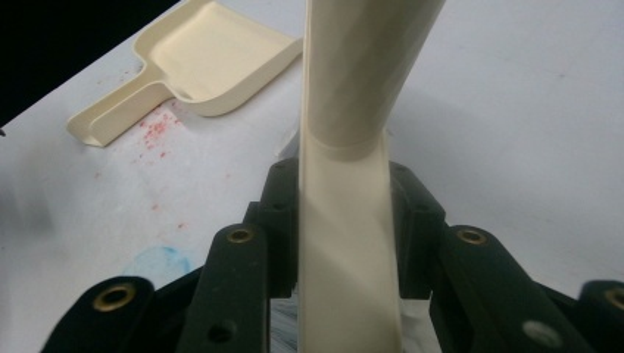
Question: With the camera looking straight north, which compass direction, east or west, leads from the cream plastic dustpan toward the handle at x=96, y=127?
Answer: west

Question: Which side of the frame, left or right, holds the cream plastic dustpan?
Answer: left

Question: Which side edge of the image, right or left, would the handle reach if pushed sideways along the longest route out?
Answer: right

